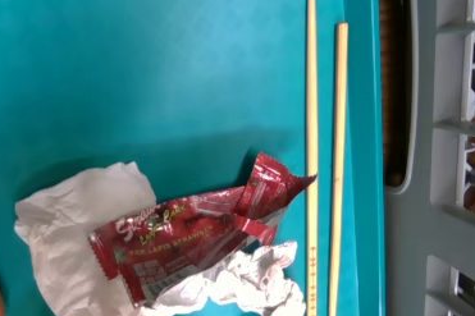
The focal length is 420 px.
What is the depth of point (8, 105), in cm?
24.1
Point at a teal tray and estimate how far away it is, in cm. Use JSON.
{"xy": [53, 77], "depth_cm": 24.1}
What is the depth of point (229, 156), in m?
0.28
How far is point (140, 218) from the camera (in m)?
0.25
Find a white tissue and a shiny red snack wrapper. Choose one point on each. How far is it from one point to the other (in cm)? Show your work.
White tissue: at (106, 192), depth ≈ 25.7 cm
Shiny red snack wrapper: at (167, 242), depth ≈ 25.4 cm
Difference in the image plane ≈ 4.9 cm
Depth difference = 25.7 − 25.4 = 0.3 cm
Total distance = √(difference in the image plane² + depth difference²) = √(4.9² + 0.3²) = 4.9 cm
